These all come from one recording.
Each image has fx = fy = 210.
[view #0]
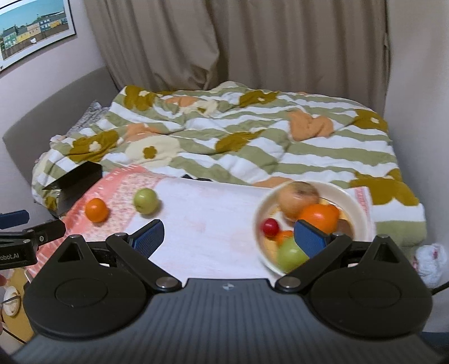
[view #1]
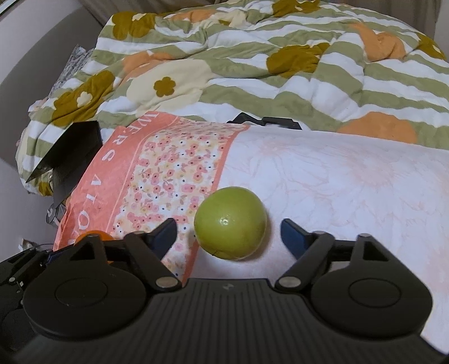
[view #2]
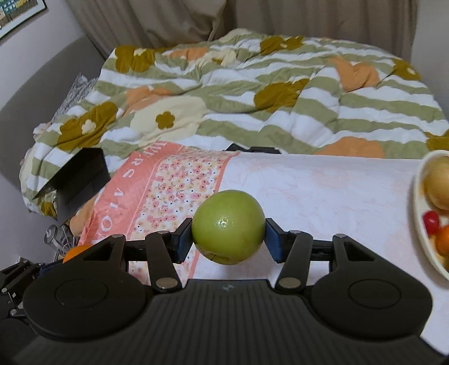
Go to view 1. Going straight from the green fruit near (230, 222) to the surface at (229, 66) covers 53.3 centimetres.
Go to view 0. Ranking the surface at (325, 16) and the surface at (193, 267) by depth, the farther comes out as the surface at (325, 16).
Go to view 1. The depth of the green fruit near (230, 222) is 13.2 centimetres.
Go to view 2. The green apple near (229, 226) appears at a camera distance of 11.4 centimetres.
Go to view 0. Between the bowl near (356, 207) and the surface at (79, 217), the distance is 62.3 centimetres.
